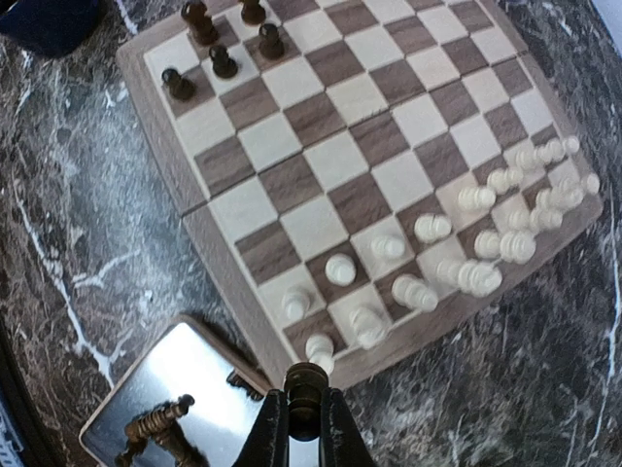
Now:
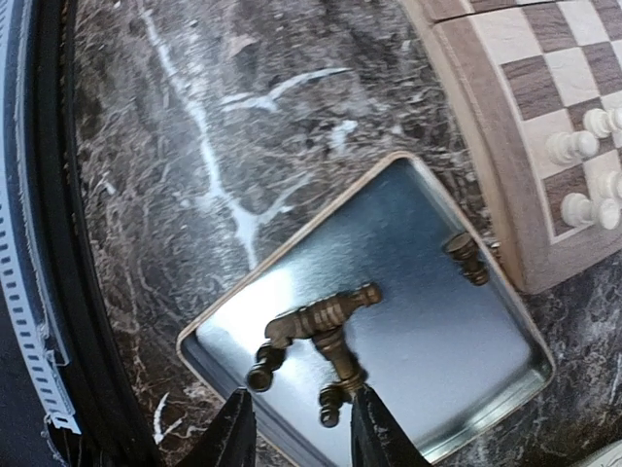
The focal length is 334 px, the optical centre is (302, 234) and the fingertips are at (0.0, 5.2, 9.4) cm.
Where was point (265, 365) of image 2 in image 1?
[127, 454]
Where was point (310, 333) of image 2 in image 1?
[148, 434]
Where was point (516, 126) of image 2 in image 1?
[252, 293]
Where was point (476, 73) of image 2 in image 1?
[213, 255]
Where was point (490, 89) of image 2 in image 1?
[226, 266]
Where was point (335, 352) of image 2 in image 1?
[168, 445]
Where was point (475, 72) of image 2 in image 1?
[212, 255]
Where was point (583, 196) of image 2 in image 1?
[323, 336]
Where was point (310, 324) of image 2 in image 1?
[146, 428]
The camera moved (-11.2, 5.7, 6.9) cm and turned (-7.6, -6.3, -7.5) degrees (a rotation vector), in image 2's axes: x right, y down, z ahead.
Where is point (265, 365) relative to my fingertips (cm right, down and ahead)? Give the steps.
Same point in image 1: (127, 454)
Lens distortion: too large to triangulate
Depth by eye ≈ 16.0 cm
Right of the camera ≈ -1.9 cm
Down from the camera ≈ 6.7 cm
Offset = (right, down, depth) - fingertips = (-1.9, 6.7, 16.0) - (0.0, 5.2, 9.4) = (-1.9, 1.5, 6.6) cm
Between the fingers? no
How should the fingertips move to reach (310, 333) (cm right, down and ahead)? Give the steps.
Same point in image 1: (148, 434)
Lens distortion: too large to triangulate
Depth by eye ≈ 16.2 cm
Right of the camera = (x - centre x) * depth / focal length = (310 - 302) * 16.2 / 334 = 0.4 cm
Down from the camera = (y - centre y) * depth / focal length = (333 - 234) * 16.2 / 334 = 4.8 cm
Offset = (right, down, depth) - fingertips = (0.4, 4.8, 16.2) - (0.0, 5.2, 9.4) = (0.4, -0.4, 6.8) cm
Between the fingers? no
